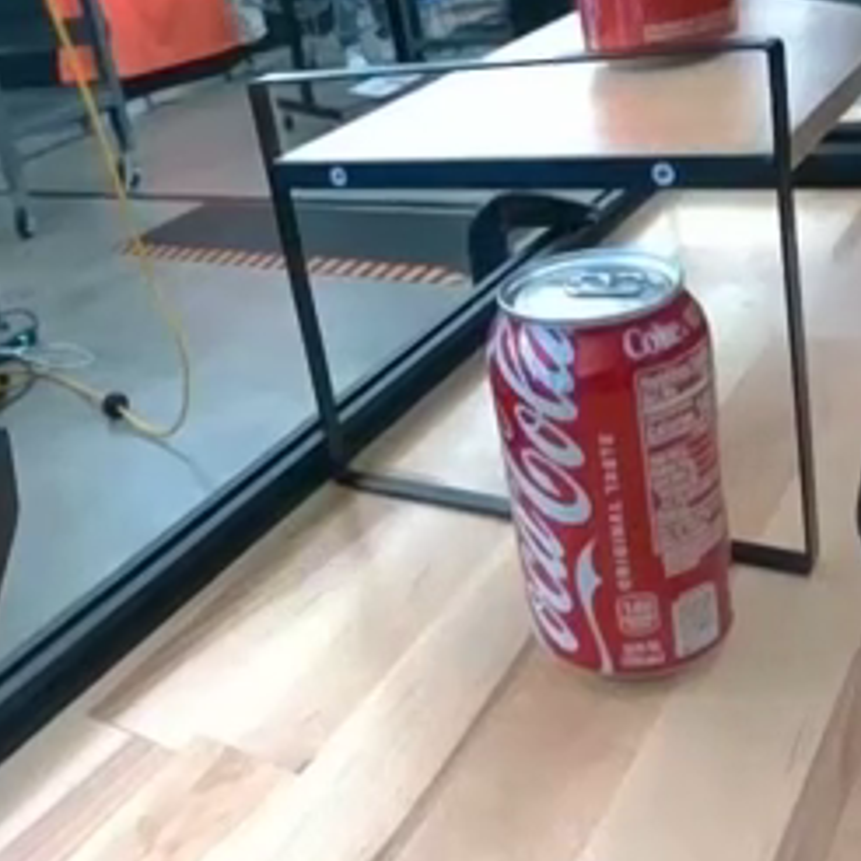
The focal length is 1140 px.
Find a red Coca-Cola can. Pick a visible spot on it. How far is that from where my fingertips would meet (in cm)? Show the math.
Where the fingertips would meet: pixel (444, 480), depth ≈ 11.0 cm
Red Coca-Cola can: pixel (617, 467), depth ≈ 31.6 cm
Ahead = object depth - fingertip depth = 31.6 - 11.0 = 20.6 cm
Right of the fingertips ≈ 6.8 cm
Down from the fingertips ≈ 3.3 cm
Distance = sqrt(ahead^2 + right^2 + down^2) = sqrt(20.6^2 + 6.8^2 + 3.3^2) = 21.9 cm
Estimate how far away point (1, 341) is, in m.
3.408
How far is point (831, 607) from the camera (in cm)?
36.1
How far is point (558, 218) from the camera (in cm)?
70.7
